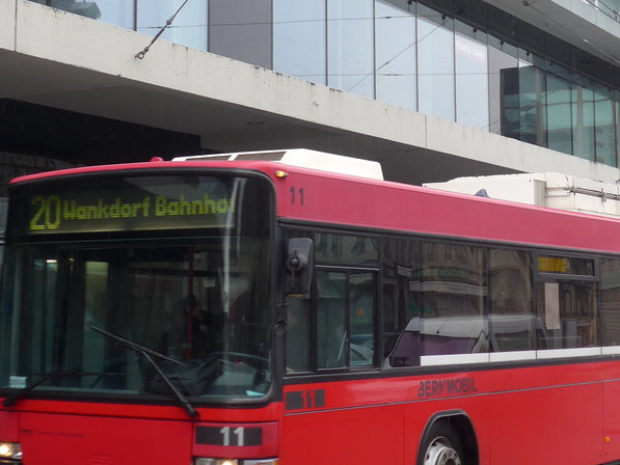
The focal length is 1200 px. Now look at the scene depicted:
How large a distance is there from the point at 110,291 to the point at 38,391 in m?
0.94

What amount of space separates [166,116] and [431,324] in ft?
26.6

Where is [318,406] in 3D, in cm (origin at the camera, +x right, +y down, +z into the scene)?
(6, 121, 849)

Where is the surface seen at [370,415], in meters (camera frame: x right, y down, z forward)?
(0.45, 1.36, 9.03)

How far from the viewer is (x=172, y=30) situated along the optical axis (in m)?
16.2

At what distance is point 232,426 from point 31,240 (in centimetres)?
223

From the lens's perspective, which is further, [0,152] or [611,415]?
[0,152]

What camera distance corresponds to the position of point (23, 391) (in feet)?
29.0

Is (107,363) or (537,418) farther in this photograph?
(537,418)

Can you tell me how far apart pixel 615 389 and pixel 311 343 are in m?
5.29

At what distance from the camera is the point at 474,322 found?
34.1 feet

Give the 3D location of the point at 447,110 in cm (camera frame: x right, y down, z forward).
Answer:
(265, -236, 2310)

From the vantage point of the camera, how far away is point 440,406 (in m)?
9.86

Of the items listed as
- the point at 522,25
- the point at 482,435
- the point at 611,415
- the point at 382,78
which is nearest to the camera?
the point at 482,435

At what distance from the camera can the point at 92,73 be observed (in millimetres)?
13867

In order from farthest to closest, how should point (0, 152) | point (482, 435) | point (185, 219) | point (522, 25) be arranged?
point (522, 25) → point (0, 152) → point (482, 435) → point (185, 219)

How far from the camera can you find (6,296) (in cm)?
909

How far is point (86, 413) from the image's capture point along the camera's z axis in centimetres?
852

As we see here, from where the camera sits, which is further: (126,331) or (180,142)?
(180,142)

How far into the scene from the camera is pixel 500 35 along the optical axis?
84.4 ft

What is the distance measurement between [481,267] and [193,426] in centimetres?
347

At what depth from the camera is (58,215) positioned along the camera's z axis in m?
8.95

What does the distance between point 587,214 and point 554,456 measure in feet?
8.72
